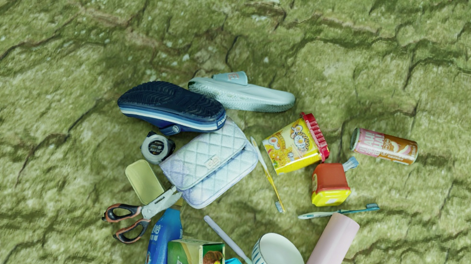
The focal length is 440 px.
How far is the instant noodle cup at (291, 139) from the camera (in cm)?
97.1
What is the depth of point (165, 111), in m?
0.921
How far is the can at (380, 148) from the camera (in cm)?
101.4
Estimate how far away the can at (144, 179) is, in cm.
92.8
